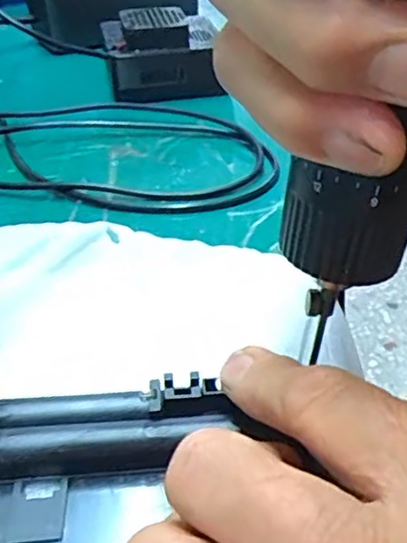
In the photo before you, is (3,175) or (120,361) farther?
(3,175)

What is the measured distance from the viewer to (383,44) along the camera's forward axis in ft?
0.383

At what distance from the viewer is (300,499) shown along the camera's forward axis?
122 millimetres

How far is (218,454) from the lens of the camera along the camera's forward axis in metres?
0.132

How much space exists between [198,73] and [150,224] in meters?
0.145

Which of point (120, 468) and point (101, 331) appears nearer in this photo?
point (120, 468)

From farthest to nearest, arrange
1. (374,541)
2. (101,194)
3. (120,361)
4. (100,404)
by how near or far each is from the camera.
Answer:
(101,194)
(120,361)
(100,404)
(374,541)

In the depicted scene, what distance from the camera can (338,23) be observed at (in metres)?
0.118

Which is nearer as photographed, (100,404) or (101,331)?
(100,404)

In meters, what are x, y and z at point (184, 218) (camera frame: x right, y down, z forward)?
(-0.009, -0.025, 0.309)

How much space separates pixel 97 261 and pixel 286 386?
0.120 meters

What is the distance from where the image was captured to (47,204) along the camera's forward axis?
0.324 meters

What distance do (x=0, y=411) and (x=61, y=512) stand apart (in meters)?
0.035

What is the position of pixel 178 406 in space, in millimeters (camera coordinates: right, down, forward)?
(-7, 41, 197)

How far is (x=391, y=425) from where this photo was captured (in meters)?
0.130

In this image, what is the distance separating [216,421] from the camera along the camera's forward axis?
0.629ft

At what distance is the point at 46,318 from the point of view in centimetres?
24.2

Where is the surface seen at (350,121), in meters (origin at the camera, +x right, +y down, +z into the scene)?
(0.030, -0.030, 0.127)

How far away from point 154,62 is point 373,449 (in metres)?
0.327

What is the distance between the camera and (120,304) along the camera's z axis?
24.7cm

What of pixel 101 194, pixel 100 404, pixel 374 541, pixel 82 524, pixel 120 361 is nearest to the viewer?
pixel 374 541
